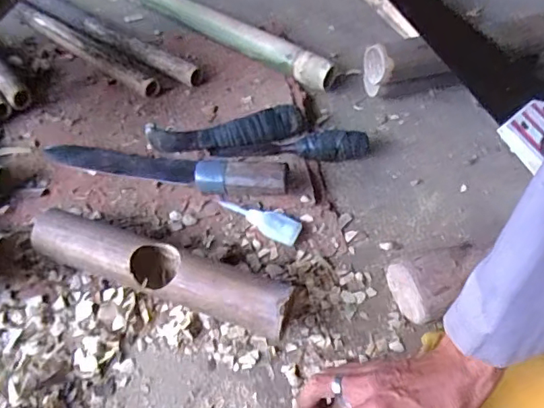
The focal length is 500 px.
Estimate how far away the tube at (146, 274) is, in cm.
51.7
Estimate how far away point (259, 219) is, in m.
0.586
